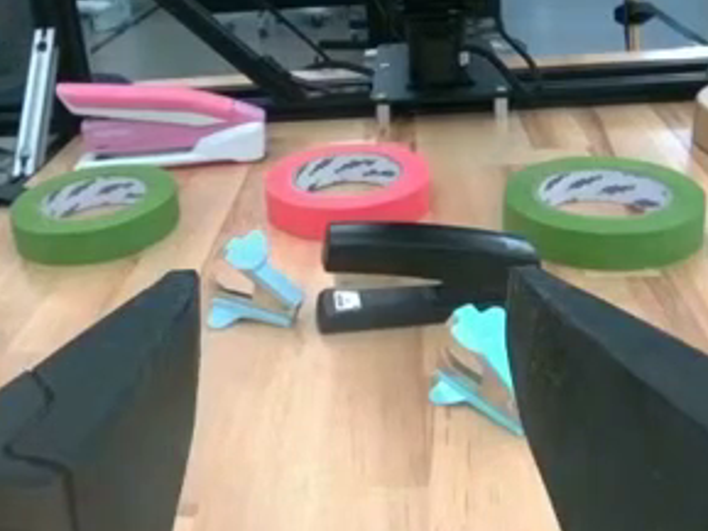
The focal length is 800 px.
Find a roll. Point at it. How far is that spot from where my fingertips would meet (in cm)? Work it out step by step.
Where the fingertips would meet: at (361, 301), depth ≈ 10.9 cm
Roll: at (647, 238), depth ≈ 45.2 cm
Forward = object depth - fingertip depth = 45.2 - 10.9 = 34.3 cm
Right of the fingertips ≈ 19.6 cm
Down from the fingertips ≈ 2.3 cm
Distance = √(forward² + right² + down²) = √(34.3² + 19.6² + 2.3²) = 39.6 cm
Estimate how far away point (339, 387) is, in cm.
38.6
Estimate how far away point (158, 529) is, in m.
0.08
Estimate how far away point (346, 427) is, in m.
0.36
